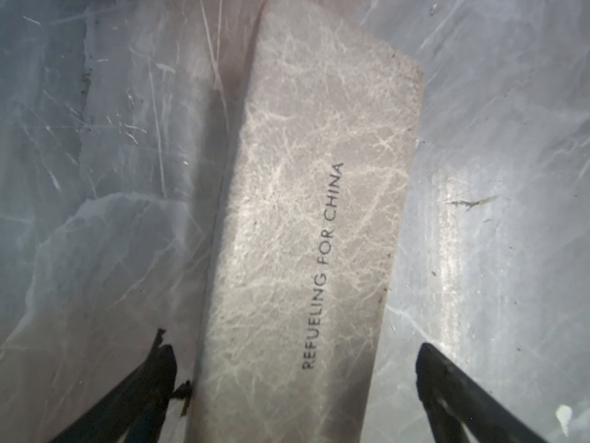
Question: between the spot at pixel (495, 343) and the spot at pixel (301, 59) which is further from camera
Answer: It would be the spot at pixel (495, 343).

Question: What's the 3D distance the case at (316, 230) to the spot at pixel (301, 59)? Answer in cm.
Answer: About 5.3 cm, straight-line.

Question: Find the distance between the spot at pixel (389, 51) and the camera. Answer in cm.
Answer: 9.0 cm or so.

Question: Note to self: check how much farther the spot at pixel (115, 321) is from the camera than the spot at pixel (252, 85). Answer in cm.
Answer: The gap is 6.2 cm.

Question: I'd like the distance from the camera to the case at (316, 230). Answer in cm.
Answer: The depth is 8.5 cm.

